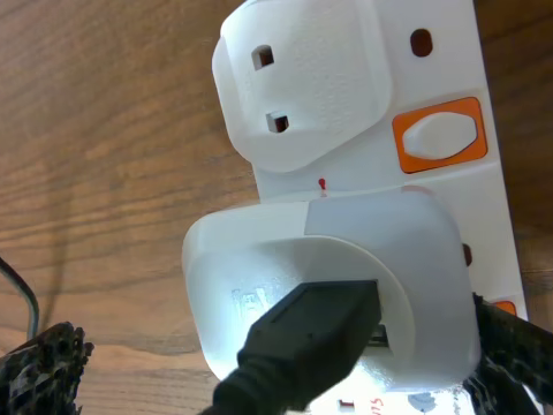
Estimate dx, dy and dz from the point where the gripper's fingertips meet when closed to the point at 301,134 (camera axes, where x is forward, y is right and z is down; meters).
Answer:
(0.010, 0.013, -0.055)

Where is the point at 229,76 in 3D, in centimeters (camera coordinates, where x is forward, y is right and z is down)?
(10.8, -1.4, -3.8)

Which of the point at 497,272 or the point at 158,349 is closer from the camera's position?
the point at 497,272

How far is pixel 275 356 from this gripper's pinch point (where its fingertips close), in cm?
4.8

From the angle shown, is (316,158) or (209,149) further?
(209,149)

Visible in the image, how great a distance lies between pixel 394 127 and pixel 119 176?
0.418 feet

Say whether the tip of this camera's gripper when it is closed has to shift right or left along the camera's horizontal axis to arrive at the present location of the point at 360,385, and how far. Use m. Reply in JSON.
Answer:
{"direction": "right", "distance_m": 0.024}

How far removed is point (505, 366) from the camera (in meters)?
0.075

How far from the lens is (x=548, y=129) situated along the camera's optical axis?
10.8 cm

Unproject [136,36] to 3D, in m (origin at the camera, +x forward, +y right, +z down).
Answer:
(0.151, -0.058, -0.071)

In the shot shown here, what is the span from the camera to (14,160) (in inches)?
7.73

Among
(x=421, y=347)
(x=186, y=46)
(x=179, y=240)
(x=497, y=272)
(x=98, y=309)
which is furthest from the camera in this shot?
(x=98, y=309)

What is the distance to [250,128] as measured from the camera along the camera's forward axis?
0.358 ft

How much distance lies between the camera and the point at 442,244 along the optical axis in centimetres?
7.5

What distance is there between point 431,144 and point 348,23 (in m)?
0.037

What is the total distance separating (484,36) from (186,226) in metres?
0.126

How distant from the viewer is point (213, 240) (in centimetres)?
9.0

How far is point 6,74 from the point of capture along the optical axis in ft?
0.606

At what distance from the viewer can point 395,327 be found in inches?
2.94

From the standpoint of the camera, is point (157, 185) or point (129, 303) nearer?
point (157, 185)

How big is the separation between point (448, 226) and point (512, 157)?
0.171 ft

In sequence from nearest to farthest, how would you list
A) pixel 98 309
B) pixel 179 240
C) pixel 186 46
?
pixel 186 46 → pixel 179 240 → pixel 98 309

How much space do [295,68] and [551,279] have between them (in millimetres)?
97

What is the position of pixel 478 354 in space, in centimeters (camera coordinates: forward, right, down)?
(7.8, 4.1, 3.0)

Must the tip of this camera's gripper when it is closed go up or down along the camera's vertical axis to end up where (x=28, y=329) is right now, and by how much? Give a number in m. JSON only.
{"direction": "down", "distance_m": 0.038}

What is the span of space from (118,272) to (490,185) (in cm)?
16.4

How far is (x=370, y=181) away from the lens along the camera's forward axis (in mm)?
103
